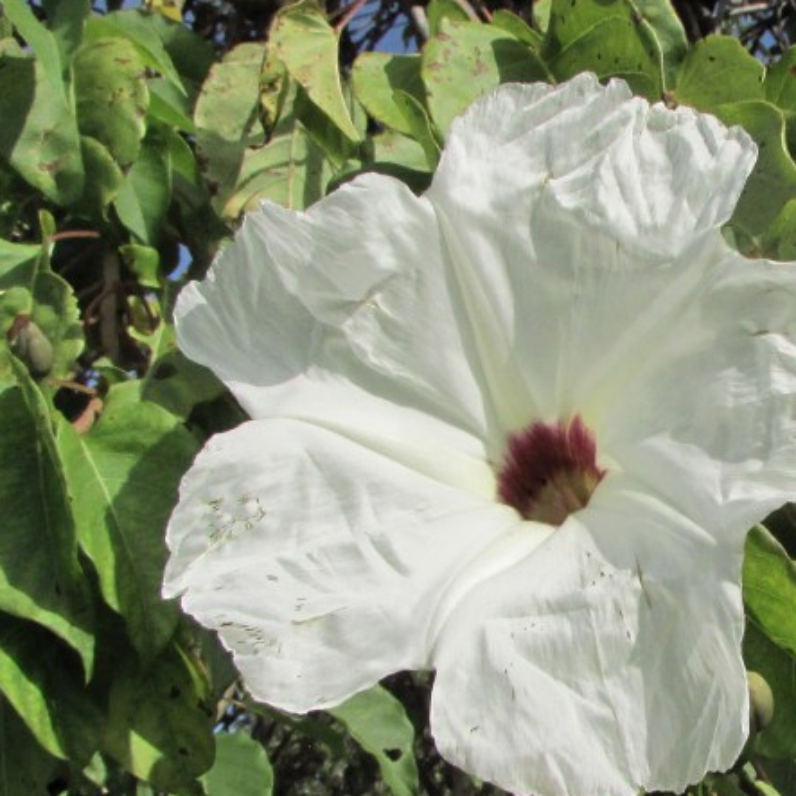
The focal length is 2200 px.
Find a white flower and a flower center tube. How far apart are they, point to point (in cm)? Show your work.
White flower: pixel (525, 439), depth ≈ 28.5 cm
Flower center tube: pixel (550, 469), depth ≈ 28.6 cm
Offset across the image ≈ 0.5 cm
Depth offset = 28.6 - 28.5 = 0.1 cm
Straight-line distance = √(offset across the image² + depth offset²) = √(0.5² + 0.1²) = 0.5 cm
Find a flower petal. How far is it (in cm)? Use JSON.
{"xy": [318, 559], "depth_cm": 26.2}
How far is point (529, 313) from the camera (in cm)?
27.5
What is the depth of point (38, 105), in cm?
34.6
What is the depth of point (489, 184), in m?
0.27
